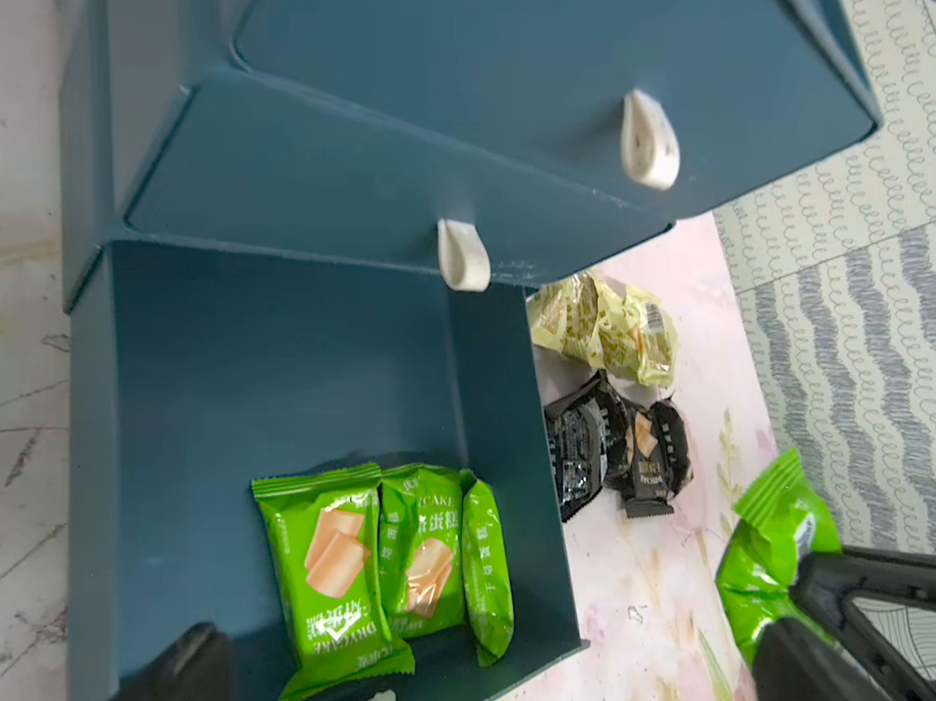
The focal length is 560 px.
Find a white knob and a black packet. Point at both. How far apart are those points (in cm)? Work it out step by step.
White knob: at (648, 128), depth ≈ 13.6 cm
Black packet: at (586, 418), depth ≈ 34.6 cm
Gap in the image plane ≈ 9.6 cm
Depth gap = 34.6 − 13.6 = 21.0 cm
Total distance = √(gap in the image plane² + depth gap²) = √(9.6² + 21.0²) = 23.1 cm
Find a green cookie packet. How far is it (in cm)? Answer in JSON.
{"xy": [321, 511], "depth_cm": 23.4}
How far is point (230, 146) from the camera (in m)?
0.124
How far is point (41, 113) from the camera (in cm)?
21.4
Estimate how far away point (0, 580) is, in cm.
17.3
